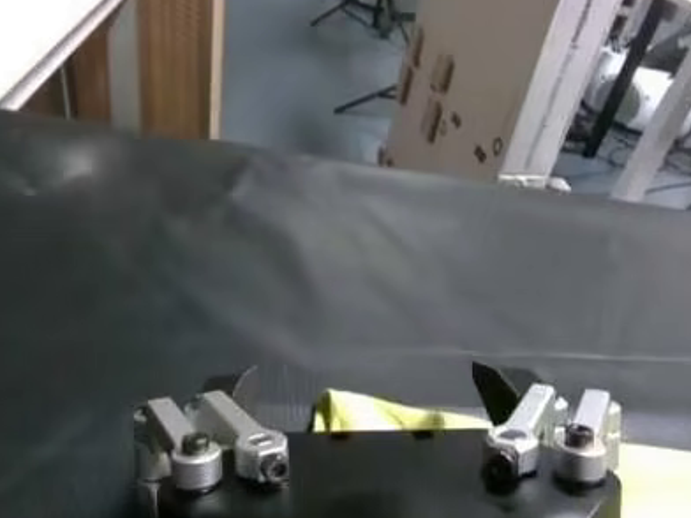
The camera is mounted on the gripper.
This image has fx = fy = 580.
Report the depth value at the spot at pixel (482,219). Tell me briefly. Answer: 36.4cm.
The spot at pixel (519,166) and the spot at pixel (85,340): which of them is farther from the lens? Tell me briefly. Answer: That would be the spot at pixel (519,166).
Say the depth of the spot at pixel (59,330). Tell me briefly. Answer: About 24.3cm.
